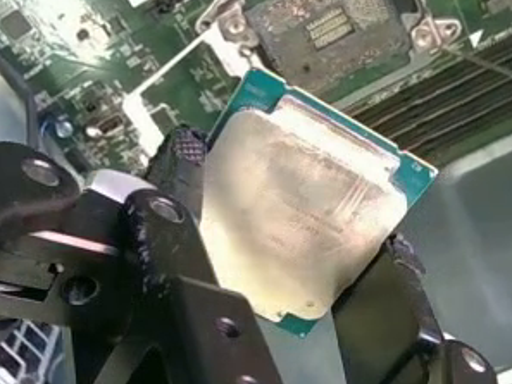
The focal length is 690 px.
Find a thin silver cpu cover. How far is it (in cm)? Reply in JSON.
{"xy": [307, 190], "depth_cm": 14.0}
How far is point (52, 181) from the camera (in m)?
0.103
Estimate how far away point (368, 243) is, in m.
0.146
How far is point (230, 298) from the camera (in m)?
0.091
